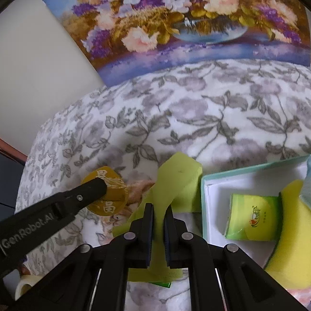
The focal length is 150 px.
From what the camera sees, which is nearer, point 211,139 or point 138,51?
point 211,139

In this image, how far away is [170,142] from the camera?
21.2cm

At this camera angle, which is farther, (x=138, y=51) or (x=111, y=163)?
(x=138, y=51)

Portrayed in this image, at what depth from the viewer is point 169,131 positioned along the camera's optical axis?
223mm

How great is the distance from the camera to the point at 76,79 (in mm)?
410

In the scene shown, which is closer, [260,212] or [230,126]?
[260,212]

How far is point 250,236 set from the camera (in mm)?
101

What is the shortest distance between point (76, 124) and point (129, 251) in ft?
1.288

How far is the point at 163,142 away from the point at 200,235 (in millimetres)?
139

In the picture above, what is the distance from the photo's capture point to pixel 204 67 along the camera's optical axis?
26.4 cm

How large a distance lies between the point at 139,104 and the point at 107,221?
0.220 meters

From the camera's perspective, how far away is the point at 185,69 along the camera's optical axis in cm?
28.3

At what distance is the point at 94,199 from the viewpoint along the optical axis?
0.117 meters

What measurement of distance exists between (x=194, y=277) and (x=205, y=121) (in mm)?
201

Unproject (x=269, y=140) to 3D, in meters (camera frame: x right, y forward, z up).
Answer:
(0.153, 0.153, 0.024)

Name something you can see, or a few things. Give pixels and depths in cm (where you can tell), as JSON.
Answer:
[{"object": "lime-green sheet", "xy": [177, 177]}, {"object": "small red logo", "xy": [254, 216], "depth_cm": 10.7}, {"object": "disc", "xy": [108, 191], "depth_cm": 13.7}, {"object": "yellow sponge", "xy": [297, 236]}]

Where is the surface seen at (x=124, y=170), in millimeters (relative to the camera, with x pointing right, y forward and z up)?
(-49, 225, -23)

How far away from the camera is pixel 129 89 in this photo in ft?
1.075
